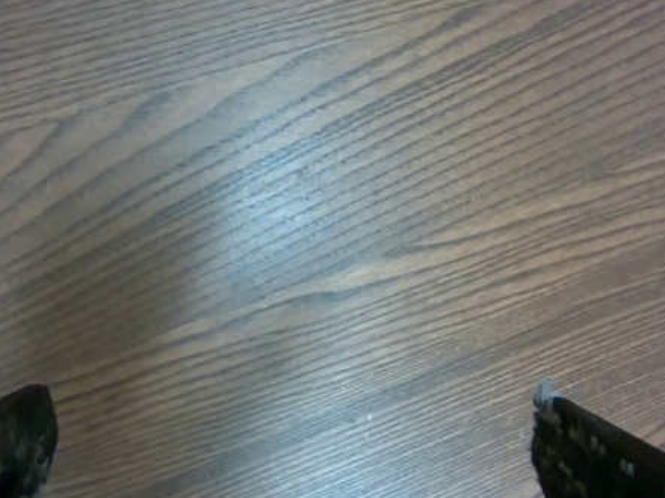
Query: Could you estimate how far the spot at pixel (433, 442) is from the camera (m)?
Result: Looks like 0.290 meters.
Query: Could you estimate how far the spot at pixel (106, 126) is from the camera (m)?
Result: Looks like 0.241 meters.
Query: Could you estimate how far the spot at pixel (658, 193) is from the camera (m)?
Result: Looks like 0.323 meters.
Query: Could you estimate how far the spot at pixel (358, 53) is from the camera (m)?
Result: Looks like 0.272 meters.
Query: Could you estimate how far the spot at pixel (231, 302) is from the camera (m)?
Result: Looks like 0.259 meters.
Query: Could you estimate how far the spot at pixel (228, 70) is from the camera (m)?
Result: Looks like 0.255 meters.
